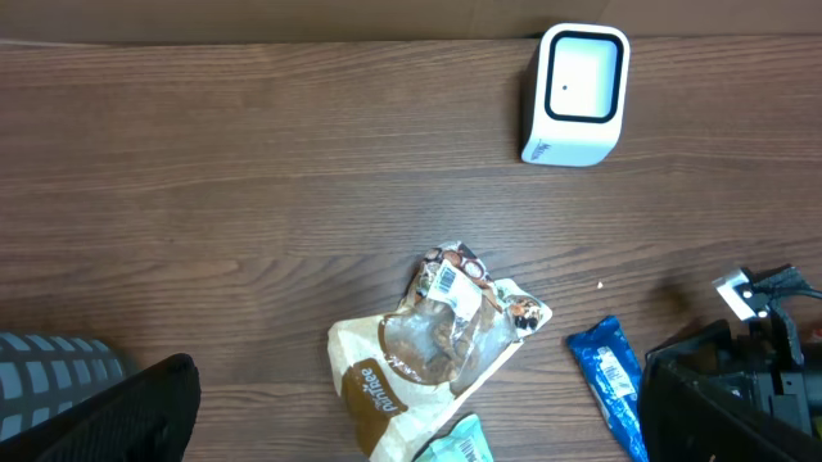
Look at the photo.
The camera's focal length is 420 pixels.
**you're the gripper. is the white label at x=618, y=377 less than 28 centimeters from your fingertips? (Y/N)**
N.

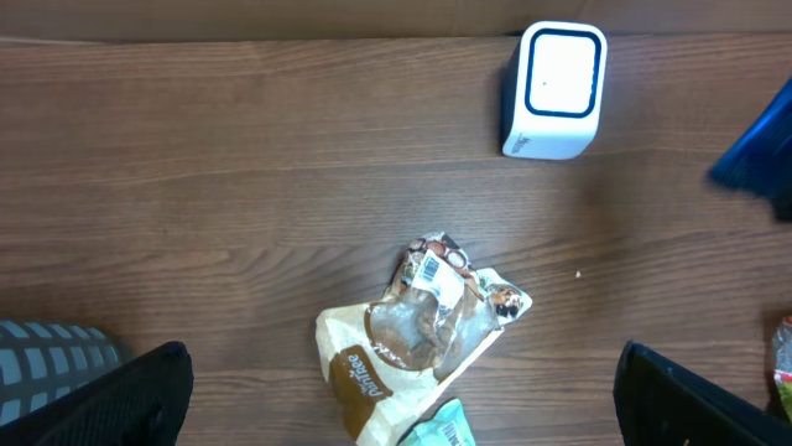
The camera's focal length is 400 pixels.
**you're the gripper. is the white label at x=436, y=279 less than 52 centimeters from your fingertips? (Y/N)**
Y.

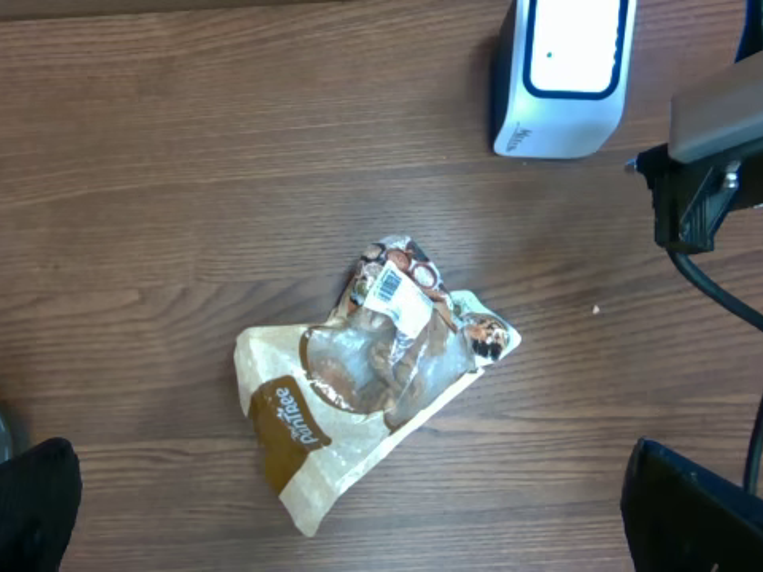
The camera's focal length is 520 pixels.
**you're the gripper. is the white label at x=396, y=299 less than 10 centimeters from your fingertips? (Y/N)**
N.

